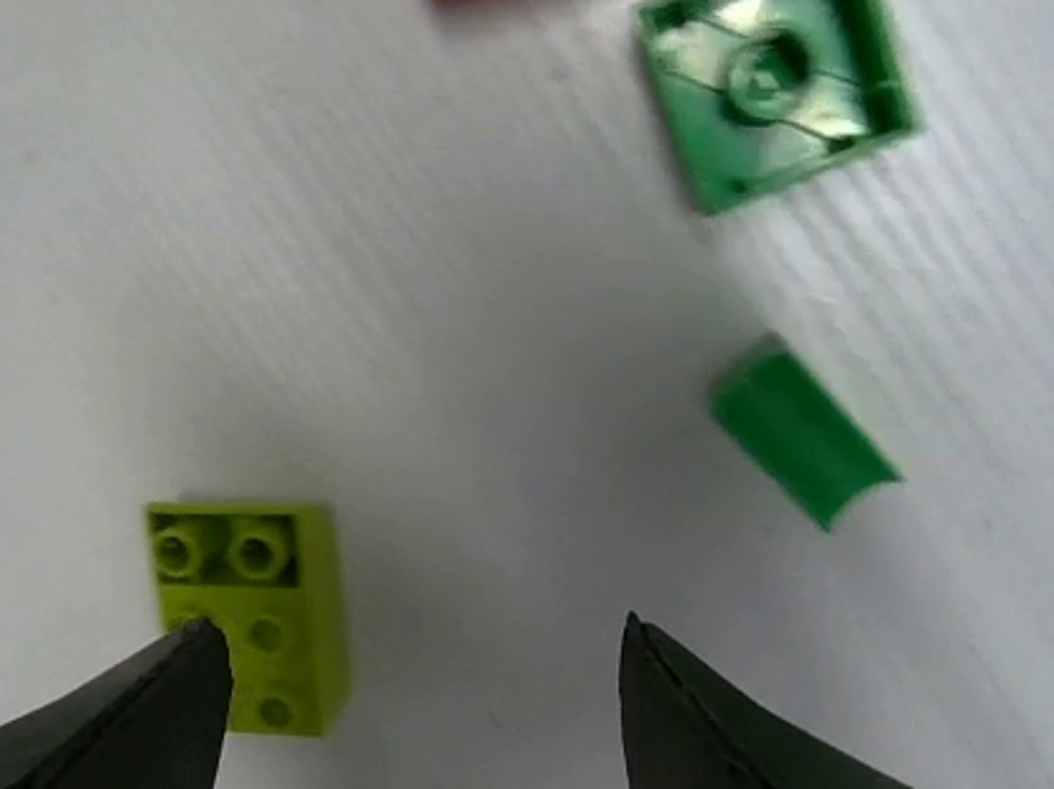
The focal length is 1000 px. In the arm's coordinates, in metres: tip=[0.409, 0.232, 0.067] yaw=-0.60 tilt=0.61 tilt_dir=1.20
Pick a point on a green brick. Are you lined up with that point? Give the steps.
Green brick: at (772, 59)
Where the gripper would land if lowered straight down: (472, 542)
Gap right in the picture: about 0.047 m
Gap up in the picture: about 0.084 m
Picture right, in the arm's axes = (cos(yaw), sin(yaw)) = (cos(-0.60), sin(-0.60)) = (0.825, -0.565)
Picture up, in the arm's axes = (-sin(yaw), cos(yaw)) = (0.565, 0.825)
Move = gap right * picture right + gap up * picture up = 0.047 * (0.825, -0.565) + 0.084 * (0.565, 0.825) = (0.086, 0.043) m
Goal = tip + move = (0.409, 0.232) + (0.086, 0.043) = (0.495, 0.275) m
Distance to move = sqrt(0.086^2 + 0.043^2) = 0.096 m
Lined up (within 0.02 m)? 0.096 >= 0.02, so no
